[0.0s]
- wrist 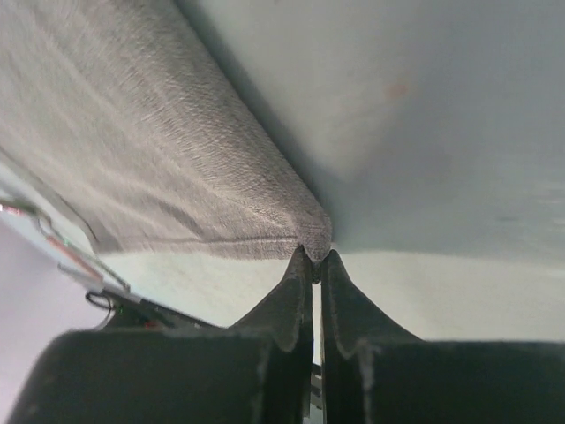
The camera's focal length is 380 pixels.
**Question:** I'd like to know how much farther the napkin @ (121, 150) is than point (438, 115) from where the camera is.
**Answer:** Close to 10.3 centimeters.

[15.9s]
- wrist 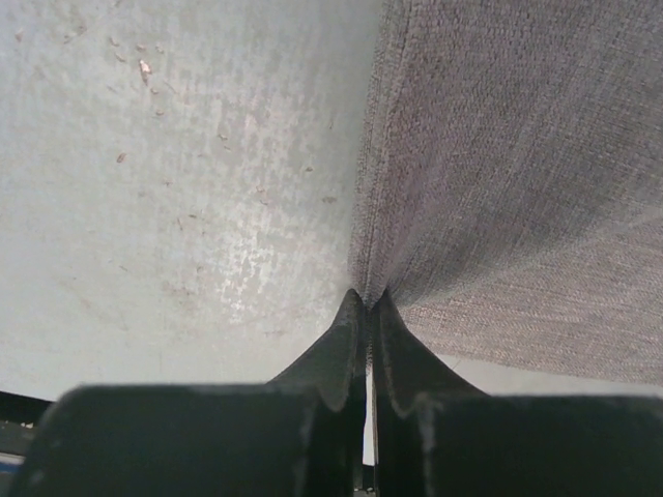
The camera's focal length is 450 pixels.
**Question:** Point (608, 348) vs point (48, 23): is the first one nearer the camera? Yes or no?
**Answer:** No.

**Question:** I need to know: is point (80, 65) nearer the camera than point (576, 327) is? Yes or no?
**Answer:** Yes.

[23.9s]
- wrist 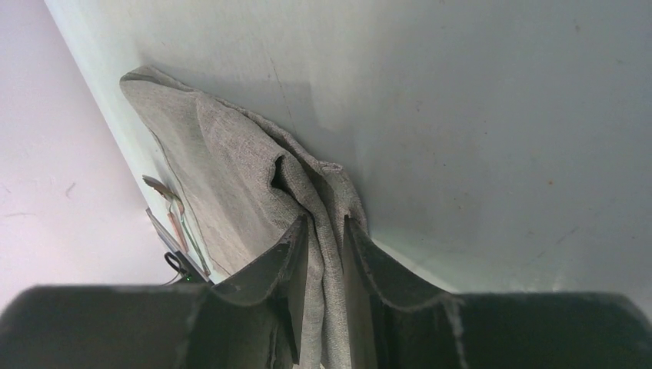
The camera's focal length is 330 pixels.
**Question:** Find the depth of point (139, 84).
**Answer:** Around 26.3 centimeters.

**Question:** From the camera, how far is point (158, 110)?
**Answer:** It's roughly 25.4 centimeters from the lens.

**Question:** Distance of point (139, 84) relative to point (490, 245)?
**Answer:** My estimate is 27.7 centimeters.

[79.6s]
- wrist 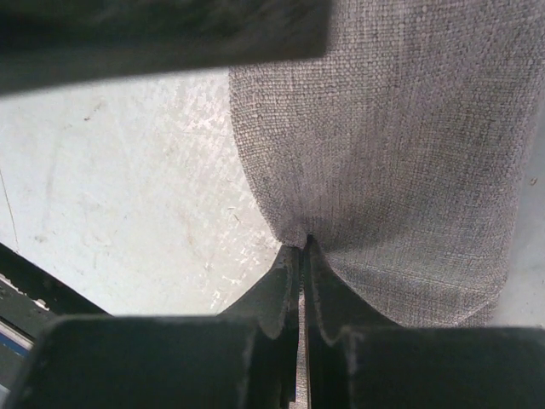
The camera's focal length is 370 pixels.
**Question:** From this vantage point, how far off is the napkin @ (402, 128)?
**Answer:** The napkin @ (402, 128) sits about 11.8 centimeters away.

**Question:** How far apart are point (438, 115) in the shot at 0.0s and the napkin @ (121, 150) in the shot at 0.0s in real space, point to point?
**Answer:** Roughly 14.9 centimeters in a straight line.

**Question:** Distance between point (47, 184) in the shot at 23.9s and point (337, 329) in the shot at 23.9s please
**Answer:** About 78.3 centimeters, straight-line.

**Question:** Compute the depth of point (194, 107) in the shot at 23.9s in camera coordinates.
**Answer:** The camera is 22.2 centimeters from point (194, 107) in the shot at 23.9s.

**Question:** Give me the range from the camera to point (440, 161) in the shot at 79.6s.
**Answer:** Its depth is about 11.7 centimeters.

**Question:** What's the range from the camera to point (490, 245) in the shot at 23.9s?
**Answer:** Maybe 10.0 centimeters.

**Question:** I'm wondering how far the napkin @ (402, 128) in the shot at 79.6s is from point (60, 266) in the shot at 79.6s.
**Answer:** They're about 20.3 centimeters apart.

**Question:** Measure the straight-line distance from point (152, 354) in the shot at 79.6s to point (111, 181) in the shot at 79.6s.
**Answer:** Roughly 16.1 centimeters in a straight line.

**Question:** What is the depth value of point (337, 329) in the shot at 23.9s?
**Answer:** I'd say 17.0 centimeters.

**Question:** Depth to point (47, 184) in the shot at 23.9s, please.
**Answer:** Approximately 68.0 centimeters.

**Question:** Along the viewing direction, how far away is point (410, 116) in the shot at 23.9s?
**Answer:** I'd estimate 10.1 centimeters.

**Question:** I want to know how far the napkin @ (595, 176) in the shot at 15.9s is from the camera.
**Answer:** 11.4 centimeters or so.

